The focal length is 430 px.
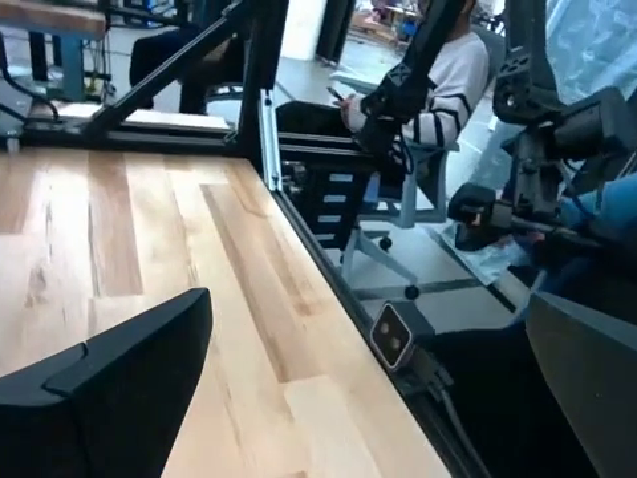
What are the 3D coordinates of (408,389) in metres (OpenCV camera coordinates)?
(0.079, 0.133, 0.376)

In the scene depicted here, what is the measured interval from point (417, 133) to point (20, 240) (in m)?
1.201

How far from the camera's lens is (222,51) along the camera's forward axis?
0.679m

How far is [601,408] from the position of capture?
8.0cm

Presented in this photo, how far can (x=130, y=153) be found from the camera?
66.4cm

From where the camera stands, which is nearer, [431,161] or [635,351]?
[635,351]

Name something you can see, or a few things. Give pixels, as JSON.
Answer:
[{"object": "seated person", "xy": [442, 80]}]

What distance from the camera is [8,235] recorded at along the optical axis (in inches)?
17.37

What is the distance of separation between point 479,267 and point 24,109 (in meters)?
2.533

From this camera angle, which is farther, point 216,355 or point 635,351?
point 216,355

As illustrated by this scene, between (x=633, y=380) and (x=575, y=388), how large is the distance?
17 mm

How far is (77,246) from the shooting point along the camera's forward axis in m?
0.451

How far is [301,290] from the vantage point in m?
0.473

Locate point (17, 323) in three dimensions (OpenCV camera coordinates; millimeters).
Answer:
(-243, 68, 351)

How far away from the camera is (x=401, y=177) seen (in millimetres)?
1690

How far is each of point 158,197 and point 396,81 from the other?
47.1 centimetres

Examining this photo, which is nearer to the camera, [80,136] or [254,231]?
[254,231]

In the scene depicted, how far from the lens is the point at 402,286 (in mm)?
2405
